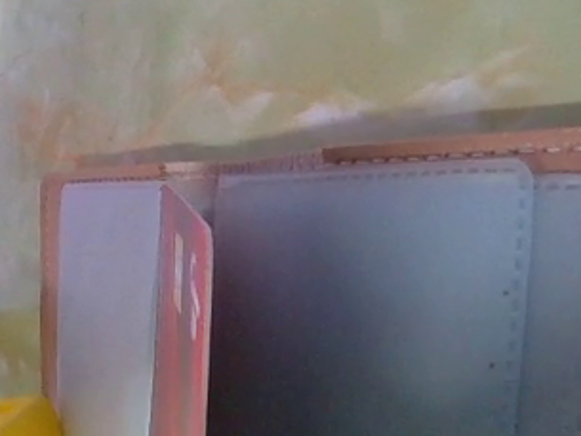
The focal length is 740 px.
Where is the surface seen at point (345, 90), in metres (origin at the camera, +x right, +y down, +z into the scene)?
(0.008, -0.019, 0.117)

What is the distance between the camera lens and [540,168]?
88mm

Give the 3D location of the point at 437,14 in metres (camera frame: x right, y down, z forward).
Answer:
(0.019, -0.027, 0.105)

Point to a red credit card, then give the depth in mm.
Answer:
(187, 356), 116 mm

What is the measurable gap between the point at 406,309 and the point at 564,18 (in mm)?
39

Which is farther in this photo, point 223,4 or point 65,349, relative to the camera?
point 65,349

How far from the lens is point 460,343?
0.09 meters

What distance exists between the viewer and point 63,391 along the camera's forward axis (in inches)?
6.87

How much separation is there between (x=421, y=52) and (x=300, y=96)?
2.5 centimetres

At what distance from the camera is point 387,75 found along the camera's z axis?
0.364ft

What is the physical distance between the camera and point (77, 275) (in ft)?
0.57

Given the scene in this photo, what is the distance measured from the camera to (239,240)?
0.13m

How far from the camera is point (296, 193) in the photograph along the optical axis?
0.380 feet

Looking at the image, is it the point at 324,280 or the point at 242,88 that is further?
the point at 242,88

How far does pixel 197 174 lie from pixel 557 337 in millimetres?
79

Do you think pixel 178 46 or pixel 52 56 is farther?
pixel 52 56

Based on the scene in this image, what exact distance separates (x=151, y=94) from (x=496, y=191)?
0.313ft

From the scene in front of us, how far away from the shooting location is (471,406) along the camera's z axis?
0.09m
